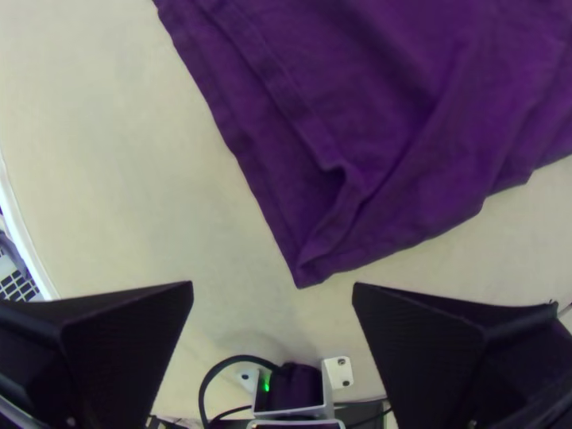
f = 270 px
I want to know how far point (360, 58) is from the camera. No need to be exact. 0.15 m
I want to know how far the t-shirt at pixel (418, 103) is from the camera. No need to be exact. 0.16 m
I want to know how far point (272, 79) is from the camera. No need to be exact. 0.16 m
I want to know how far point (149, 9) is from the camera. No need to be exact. 0.14 m
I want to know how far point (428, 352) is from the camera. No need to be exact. 0.06 m
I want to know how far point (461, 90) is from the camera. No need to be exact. 0.15 m
